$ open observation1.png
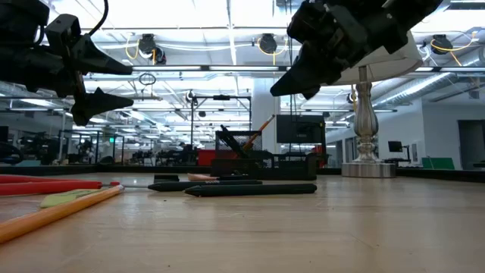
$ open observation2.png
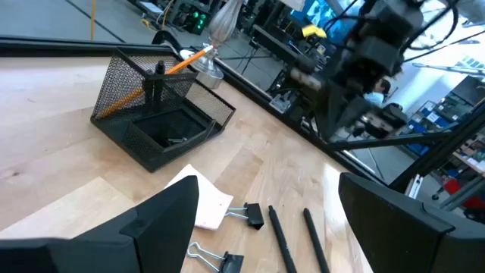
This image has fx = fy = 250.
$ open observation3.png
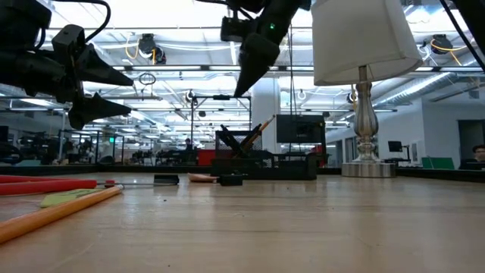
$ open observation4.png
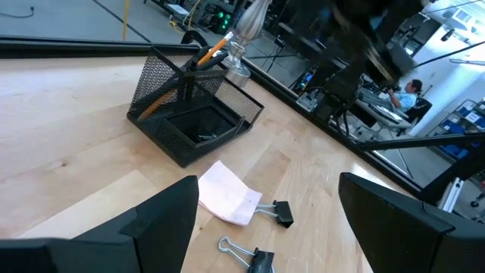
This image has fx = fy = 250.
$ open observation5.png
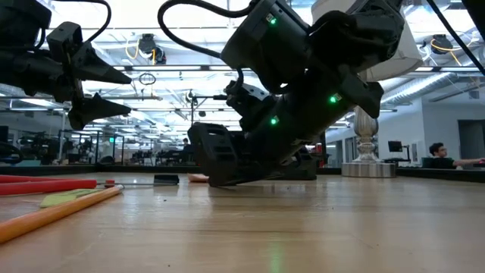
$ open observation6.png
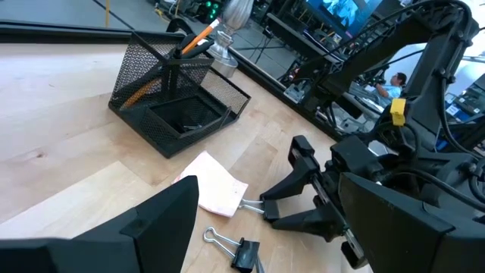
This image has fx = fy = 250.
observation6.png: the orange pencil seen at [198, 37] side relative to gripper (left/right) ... Left
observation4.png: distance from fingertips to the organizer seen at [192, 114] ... 256 mm
